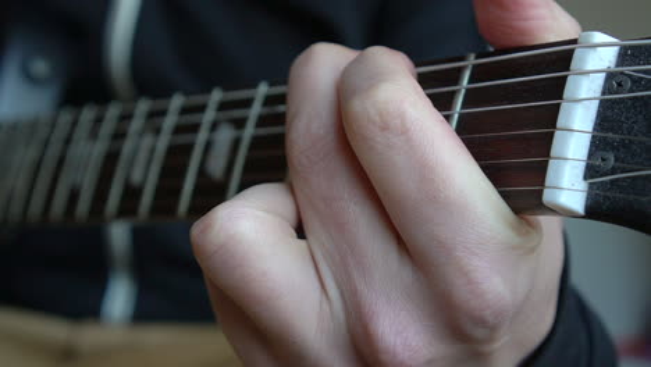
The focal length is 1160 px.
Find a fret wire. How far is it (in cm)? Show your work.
Location: (198, 152)
Endpoints: (178, 216), (217, 89)
Span in pixels = √((217 - 178)² + (216 - 89)²) = 133 px
Physical span ≈ 4.6 cm
Distance = focal length × physical span / span in pixels = 1160 × 4.6 / 133 = 40.1 cm
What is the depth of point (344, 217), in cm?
31.1
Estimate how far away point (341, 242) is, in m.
0.31
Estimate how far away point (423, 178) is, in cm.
29.3
